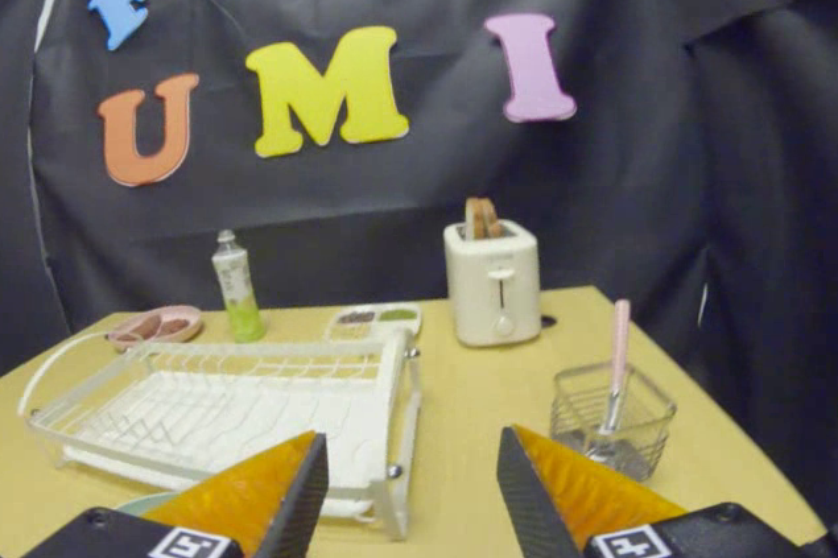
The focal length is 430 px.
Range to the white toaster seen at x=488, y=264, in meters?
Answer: Depth: 0.565 m.
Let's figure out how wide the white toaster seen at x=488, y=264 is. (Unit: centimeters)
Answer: That'd be about 12.7 cm.
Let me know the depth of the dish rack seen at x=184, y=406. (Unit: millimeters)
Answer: Depth: 471 mm.
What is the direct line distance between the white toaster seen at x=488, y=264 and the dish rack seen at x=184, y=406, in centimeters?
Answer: approx 46.5 cm
